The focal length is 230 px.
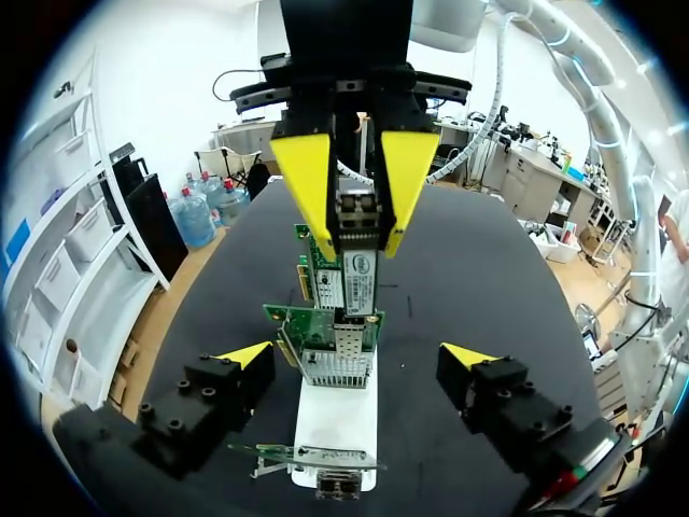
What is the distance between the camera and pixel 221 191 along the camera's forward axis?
59.58 inches

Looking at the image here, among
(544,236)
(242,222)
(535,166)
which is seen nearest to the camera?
(242,222)

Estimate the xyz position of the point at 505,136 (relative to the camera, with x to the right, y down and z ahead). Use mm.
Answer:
(1373, -1162, 1489)

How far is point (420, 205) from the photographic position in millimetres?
498

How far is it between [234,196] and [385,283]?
4.643ft

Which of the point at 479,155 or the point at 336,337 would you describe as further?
the point at 479,155

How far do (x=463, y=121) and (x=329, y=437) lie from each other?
289.0 cm

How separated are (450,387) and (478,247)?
0.381 m

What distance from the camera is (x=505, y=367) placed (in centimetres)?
6.4

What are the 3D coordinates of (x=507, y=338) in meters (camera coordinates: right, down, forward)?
(0.215, 0.106, 0.255)

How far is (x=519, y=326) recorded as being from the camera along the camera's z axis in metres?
0.267

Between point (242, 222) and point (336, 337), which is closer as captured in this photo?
point (336, 337)

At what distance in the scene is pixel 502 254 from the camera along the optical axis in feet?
1.261

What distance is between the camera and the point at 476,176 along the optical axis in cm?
216.8

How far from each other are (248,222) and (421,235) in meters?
0.357

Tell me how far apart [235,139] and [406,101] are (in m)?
3.133

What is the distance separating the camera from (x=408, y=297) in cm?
31.0

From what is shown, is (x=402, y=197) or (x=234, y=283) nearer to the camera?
(x=402, y=197)

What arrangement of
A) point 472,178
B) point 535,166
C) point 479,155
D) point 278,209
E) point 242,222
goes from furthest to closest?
point 472,178 > point 479,155 > point 535,166 > point 278,209 > point 242,222

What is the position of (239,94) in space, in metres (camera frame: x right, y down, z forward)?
(-0.075, -0.110, 0.102)

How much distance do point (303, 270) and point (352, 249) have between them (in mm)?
117

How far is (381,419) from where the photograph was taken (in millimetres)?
191

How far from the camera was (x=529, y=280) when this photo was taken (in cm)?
33.6
